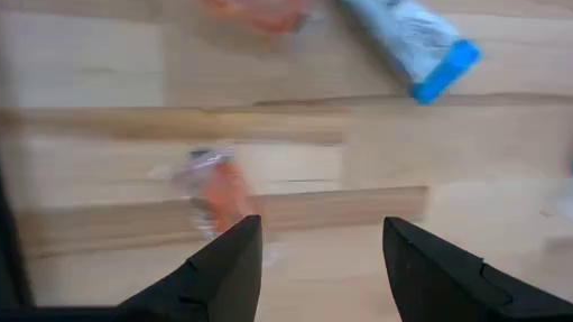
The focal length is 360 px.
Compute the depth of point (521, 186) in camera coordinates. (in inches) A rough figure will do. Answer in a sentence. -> In camera coordinates, point (521, 186) has a depth of 8 in.
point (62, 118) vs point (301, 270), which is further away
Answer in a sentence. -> For point (62, 118) versus point (301, 270), the deeper object is point (301, 270).
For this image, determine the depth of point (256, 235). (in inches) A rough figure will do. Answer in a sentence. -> The camera is separated from point (256, 235) by 4 in.
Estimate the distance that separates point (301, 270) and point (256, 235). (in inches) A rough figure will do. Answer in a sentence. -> The Euclidean distance from point (301, 270) to point (256, 235) measures 5 in.
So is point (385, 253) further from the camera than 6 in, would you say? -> No
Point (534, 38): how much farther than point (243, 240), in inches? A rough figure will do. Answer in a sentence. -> The extra depth of point (534, 38) over point (243, 240) is 4 in.
